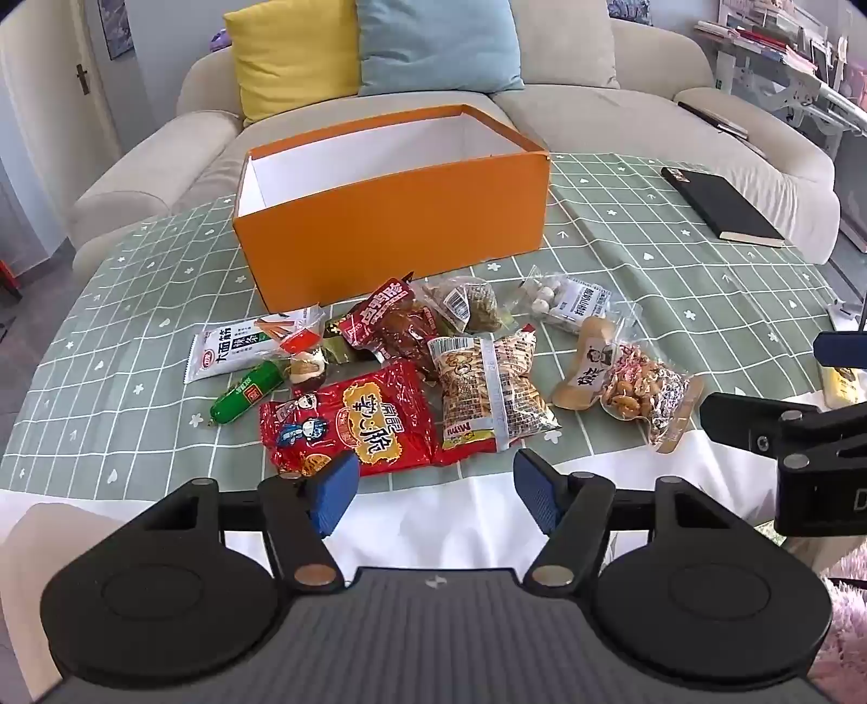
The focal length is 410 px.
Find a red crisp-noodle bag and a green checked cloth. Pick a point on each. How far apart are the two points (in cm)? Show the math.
Red crisp-noodle bag: at (377, 414), depth ≈ 26.6 cm
Green checked cloth: at (109, 421), depth ≈ 30.0 cm
Offset across the image ≈ 28.4 cm
Depth offset = 30.0 − 26.6 = 3.4 cm
Straight-line distance = √(offset across the image² + depth offset²) = √(28.4² + 3.4²) = 28.6 cm
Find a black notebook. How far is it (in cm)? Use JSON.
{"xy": [732, 218], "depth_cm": 44.4}
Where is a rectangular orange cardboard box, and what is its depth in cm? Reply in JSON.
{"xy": [350, 206], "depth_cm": 30.7}
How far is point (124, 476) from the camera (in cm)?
26.2
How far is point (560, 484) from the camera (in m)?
0.098
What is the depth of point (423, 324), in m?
0.313
